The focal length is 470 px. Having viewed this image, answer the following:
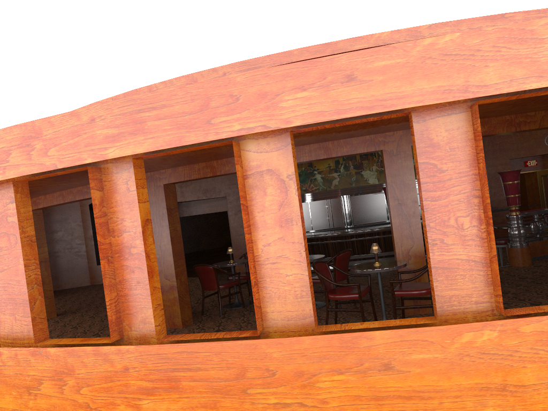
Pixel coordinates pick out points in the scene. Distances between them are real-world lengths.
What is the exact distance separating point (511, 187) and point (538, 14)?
3.07m

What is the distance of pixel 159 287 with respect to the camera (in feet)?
12.6

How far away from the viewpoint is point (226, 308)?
7.66 m

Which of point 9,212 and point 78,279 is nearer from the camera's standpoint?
point 9,212

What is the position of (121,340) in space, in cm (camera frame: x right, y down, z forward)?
(-128, 108, 400)

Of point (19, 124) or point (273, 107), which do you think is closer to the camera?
point (273, 107)

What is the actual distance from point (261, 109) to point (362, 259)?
9.69 m

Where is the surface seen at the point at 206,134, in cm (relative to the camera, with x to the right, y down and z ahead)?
(-49, -56, 344)

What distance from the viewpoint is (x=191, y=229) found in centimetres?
2740

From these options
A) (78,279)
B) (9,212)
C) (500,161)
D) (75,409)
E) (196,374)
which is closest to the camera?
(196,374)

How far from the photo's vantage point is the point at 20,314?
4429mm

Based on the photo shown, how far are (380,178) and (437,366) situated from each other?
12.5 metres

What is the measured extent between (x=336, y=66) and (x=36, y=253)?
3086 millimetres

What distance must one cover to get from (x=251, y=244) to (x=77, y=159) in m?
1.56

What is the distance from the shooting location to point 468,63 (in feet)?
10.1

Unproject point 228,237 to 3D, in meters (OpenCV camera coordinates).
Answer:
(-2.75, 1.55, 28.56)

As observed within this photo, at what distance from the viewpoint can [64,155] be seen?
3.83 metres

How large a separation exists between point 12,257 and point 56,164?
1.19m

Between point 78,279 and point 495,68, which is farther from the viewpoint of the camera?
point 78,279

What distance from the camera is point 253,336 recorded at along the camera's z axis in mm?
3648

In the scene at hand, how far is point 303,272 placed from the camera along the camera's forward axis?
353 cm

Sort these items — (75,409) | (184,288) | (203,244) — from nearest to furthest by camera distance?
(75,409), (184,288), (203,244)

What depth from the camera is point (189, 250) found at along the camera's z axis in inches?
1072
